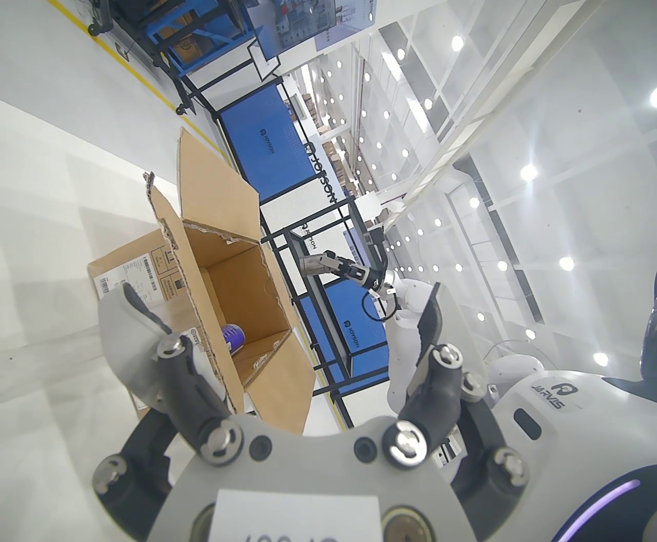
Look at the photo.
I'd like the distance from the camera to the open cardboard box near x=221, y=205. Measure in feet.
1.4 feet
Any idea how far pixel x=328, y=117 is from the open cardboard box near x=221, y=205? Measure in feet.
19.8 feet
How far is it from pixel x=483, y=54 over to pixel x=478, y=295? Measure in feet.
14.3 feet
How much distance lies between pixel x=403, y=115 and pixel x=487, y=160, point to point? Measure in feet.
5.8 feet
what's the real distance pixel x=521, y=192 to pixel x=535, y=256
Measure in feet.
3.9 feet
